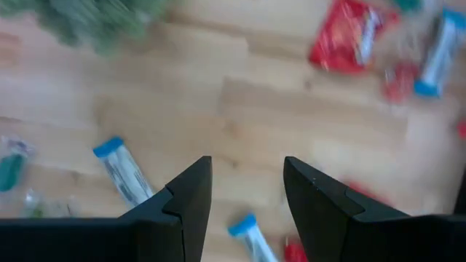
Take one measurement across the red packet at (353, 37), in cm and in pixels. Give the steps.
Physical size ≈ 5.4 cm
Opposite edges: (324, 23), (371, 46)
Size in the image = √((371 − 324)² + (46 − 23)²) = 52 px
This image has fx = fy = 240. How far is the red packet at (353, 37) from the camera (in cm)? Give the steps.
Distance from the camera = focal length × physical size ÷ size in the image = 240 × 5.4 ÷ 52 = 24.9 cm
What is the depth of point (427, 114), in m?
0.266
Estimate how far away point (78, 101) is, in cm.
25.4
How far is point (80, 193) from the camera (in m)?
0.262
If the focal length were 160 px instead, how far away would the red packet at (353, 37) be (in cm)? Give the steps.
Distance from the camera = focal length × physical size ÷ size in the image = 160 × 5.4 ÷ 52 = 16.6 cm
